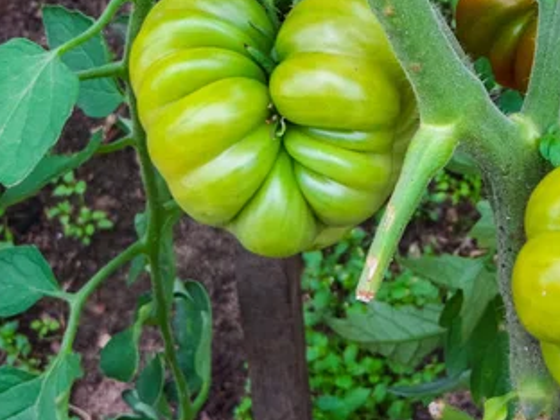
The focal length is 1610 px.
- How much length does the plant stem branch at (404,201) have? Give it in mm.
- ~58 millimeters
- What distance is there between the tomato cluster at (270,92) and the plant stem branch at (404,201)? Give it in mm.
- ~88 millimeters
